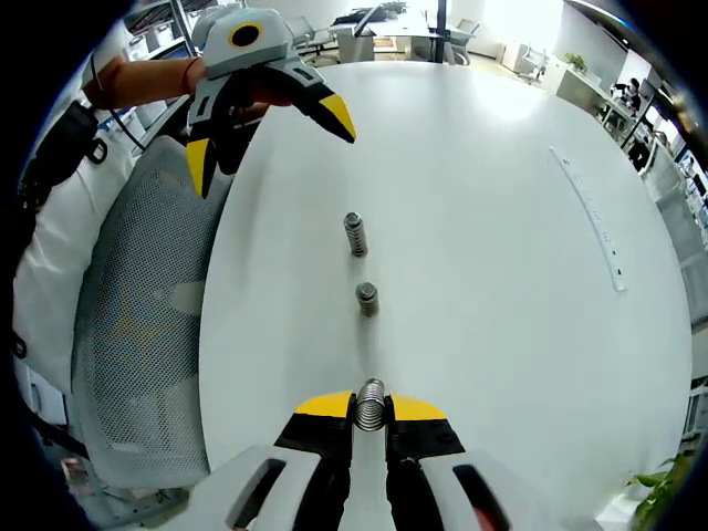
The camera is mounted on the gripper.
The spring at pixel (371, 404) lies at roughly 4 in from the camera.
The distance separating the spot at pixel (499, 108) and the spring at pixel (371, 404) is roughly 23 in.
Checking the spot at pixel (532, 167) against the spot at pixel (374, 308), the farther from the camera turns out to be the spot at pixel (532, 167).
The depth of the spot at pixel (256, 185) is 11 in.
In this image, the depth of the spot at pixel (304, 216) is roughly 10 in.
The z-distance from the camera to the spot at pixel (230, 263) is 10 in.
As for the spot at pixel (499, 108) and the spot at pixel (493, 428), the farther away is the spot at pixel (499, 108).
